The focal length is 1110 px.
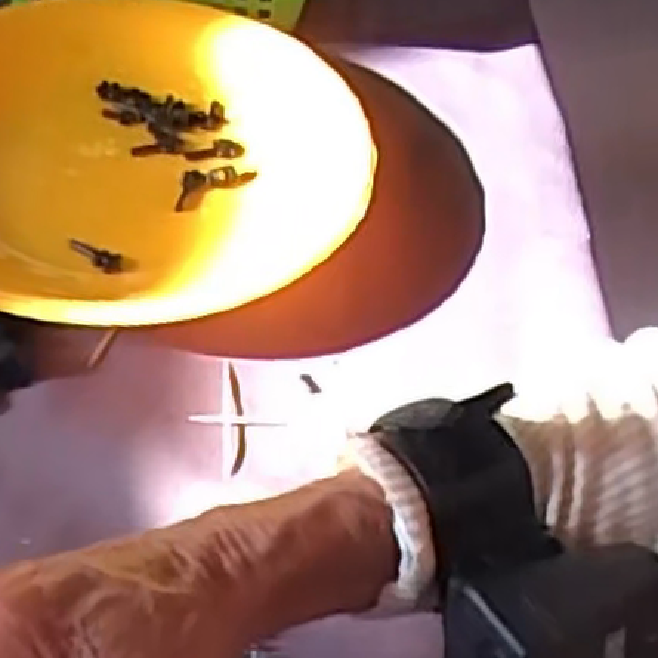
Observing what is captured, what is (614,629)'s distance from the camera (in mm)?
316

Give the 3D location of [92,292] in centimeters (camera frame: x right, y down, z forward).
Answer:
(-10.3, -1.6, 47.7)

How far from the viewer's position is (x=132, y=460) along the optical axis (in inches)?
17.47

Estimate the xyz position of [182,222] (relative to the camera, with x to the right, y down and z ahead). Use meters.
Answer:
(-0.071, -0.052, 0.533)

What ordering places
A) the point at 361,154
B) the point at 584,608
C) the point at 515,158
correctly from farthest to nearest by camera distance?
the point at 515,158
the point at 361,154
the point at 584,608

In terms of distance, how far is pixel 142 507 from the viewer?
0.431 metres

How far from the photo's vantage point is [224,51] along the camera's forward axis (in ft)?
1.942

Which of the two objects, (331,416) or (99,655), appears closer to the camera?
(99,655)

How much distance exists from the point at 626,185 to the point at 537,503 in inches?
55.52

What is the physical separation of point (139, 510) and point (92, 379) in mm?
67

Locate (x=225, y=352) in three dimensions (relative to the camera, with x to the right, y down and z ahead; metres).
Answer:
(-0.045, 0.010, 0.483)

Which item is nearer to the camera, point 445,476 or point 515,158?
point 445,476

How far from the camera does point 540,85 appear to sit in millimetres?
641

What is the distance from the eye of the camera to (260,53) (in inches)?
23.14

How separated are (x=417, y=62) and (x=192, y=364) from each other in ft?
0.863

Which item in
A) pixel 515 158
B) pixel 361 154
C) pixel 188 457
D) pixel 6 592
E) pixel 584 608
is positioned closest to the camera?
pixel 6 592

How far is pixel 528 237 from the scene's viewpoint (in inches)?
22.15

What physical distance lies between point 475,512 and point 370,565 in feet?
0.113

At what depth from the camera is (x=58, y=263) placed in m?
0.486

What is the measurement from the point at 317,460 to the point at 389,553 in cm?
13.1

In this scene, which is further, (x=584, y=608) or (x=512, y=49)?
(x=512, y=49)

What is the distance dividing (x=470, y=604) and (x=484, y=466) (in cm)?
4.5

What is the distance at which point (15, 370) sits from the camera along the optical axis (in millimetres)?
457
